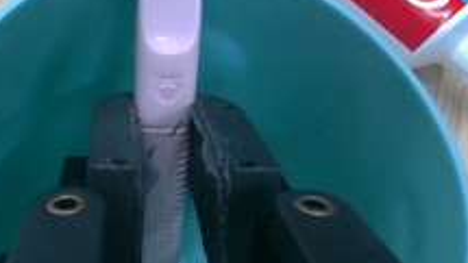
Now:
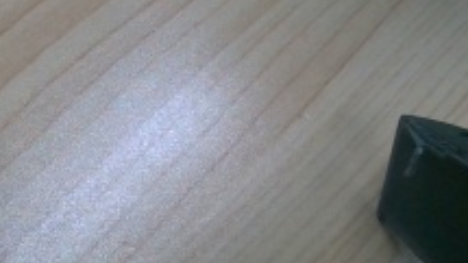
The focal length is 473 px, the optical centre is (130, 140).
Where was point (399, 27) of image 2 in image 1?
out of view
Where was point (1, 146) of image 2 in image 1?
out of view
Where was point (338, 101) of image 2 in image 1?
out of view
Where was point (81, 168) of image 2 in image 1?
out of view
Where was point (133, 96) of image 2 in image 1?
out of view
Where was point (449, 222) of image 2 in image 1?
on the gripper
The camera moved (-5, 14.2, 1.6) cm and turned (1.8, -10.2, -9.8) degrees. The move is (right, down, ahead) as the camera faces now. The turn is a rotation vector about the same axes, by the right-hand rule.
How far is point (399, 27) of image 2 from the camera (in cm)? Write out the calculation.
Same point in image 1: out of view, so can't triangulate
Estimated depth ≈ 11.8 cm
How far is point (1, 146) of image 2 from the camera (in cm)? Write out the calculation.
Same point in image 1: out of view, so can't triangulate
Estimated depth ≈ 10.3 cm
